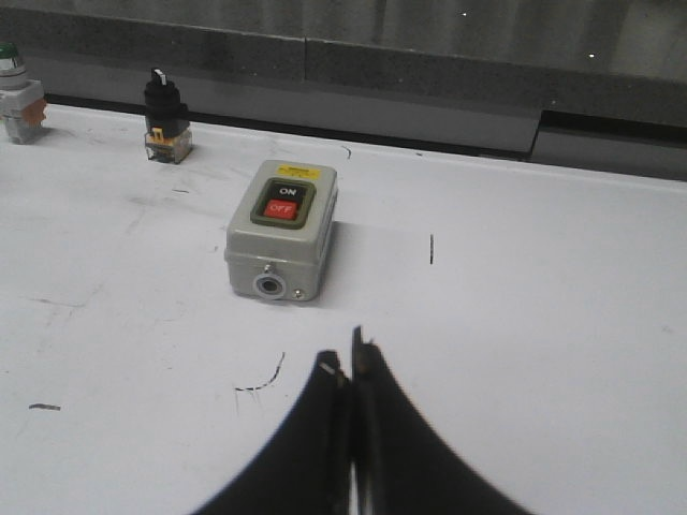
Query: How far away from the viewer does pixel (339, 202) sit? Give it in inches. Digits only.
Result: 17.3
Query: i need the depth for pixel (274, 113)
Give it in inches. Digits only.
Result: 21.0
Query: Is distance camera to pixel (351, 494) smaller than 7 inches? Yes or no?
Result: yes
